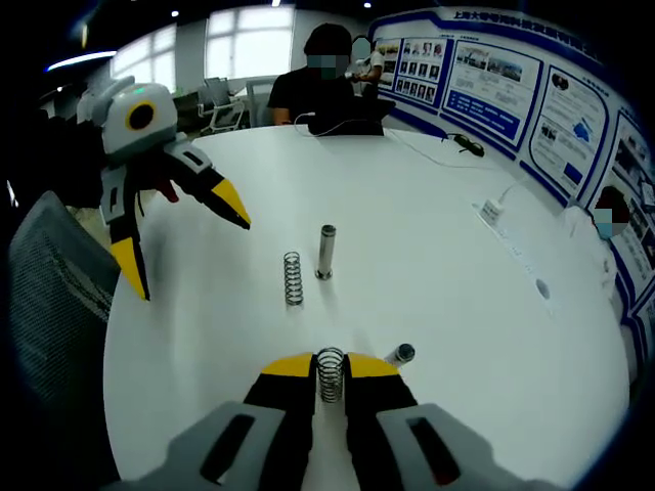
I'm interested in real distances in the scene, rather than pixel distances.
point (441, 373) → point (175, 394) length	221 millimeters
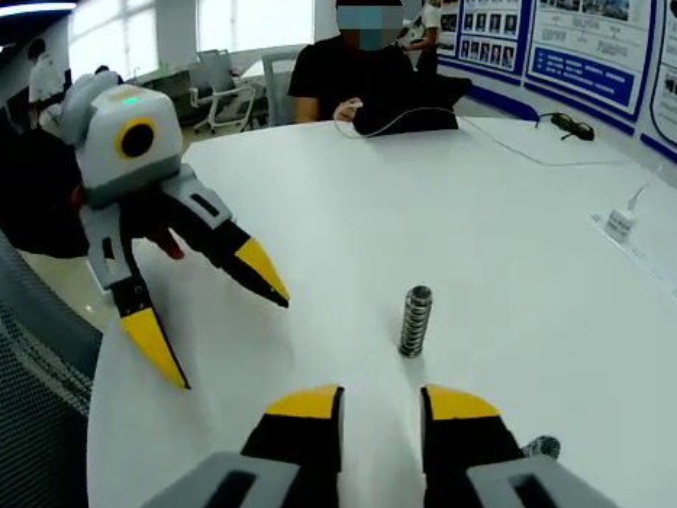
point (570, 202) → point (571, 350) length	279 millimeters
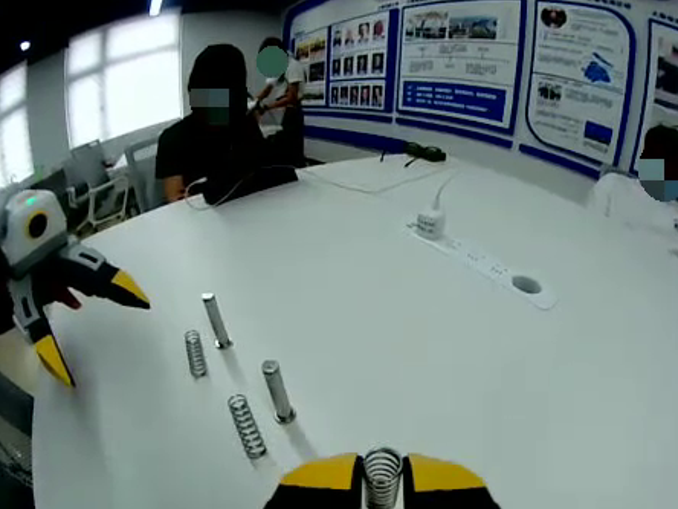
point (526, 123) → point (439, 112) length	790 millimeters
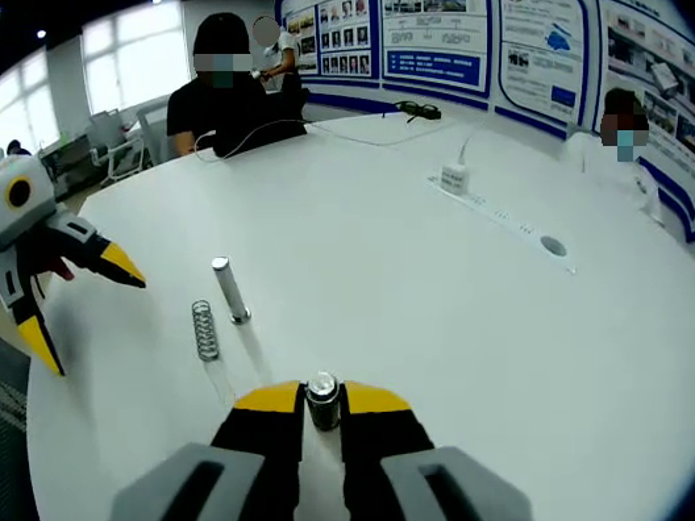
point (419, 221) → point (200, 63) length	801 millimeters
